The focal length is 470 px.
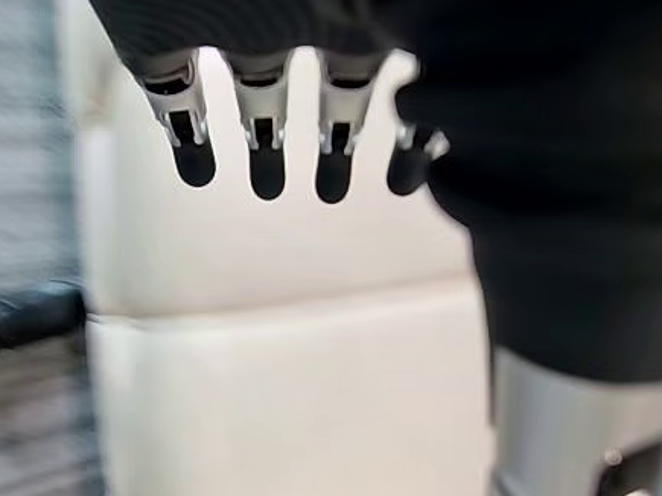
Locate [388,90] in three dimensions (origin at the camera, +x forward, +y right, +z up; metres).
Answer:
(0.289, 0.035, 0.094)

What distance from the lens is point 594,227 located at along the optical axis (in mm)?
48

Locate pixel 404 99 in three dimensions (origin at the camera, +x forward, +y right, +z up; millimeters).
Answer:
(63, 10, 19)

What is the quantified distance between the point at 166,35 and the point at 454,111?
55mm

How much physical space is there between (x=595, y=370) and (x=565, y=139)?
2.5 centimetres

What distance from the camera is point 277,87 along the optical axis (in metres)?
0.140

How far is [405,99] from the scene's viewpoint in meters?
0.063

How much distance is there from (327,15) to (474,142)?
0.113ft

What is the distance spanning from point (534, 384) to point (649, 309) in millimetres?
15

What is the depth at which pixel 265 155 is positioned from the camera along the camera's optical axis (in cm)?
18.4

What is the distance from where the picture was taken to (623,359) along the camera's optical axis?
4.8 cm

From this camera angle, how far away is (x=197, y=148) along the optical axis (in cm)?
16.3

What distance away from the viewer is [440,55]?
0.185 feet

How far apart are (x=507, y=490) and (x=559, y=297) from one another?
0.037 meters

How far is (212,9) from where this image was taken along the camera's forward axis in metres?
0.078

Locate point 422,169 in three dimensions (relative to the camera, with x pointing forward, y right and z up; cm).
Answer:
(14.2, 2.7, 2.3)

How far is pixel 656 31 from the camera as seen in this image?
0.137ft
